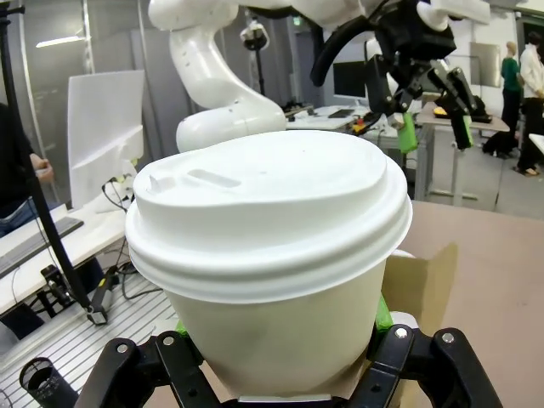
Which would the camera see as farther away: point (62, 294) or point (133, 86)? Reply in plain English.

Point (133, 86).

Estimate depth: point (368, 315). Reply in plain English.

Estimated at 4 inches.

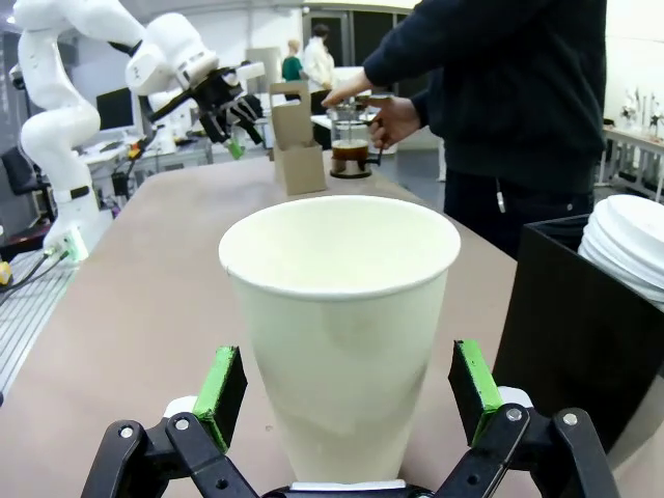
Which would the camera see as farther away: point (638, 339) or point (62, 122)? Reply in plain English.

Point (62, 122).

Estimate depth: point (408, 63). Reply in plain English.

Estimated at 21 inches.

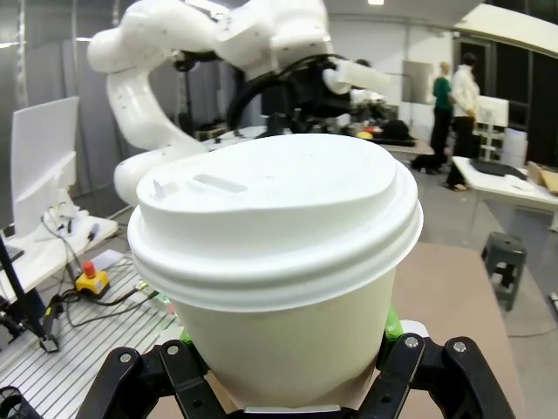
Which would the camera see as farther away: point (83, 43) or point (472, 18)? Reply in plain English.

Point (472, 18).

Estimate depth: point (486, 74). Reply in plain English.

Estimated at 189 inches.

